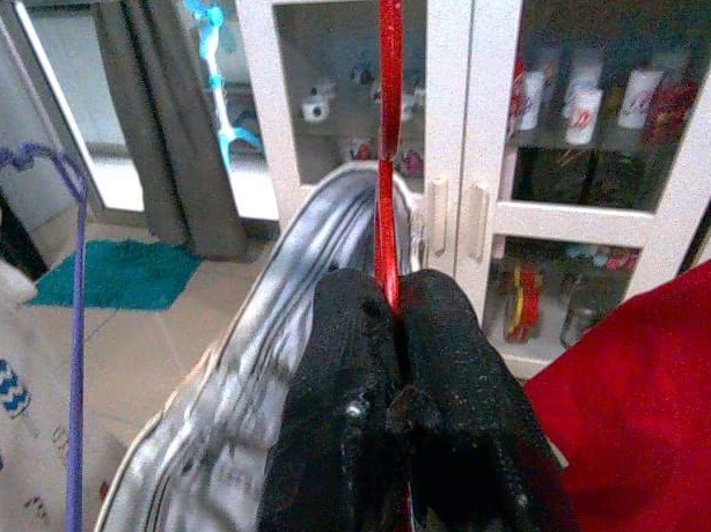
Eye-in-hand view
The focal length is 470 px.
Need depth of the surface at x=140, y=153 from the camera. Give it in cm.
Looks like 122.5 cm.
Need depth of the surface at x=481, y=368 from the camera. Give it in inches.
2.6 in, roughly.
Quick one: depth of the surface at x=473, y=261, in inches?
Its depth is about 33.2 in.
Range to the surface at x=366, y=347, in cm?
The depth is 6.8 cm.
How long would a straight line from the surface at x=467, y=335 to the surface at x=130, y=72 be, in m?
Close to 1.276 m.
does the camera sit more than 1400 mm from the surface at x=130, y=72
no
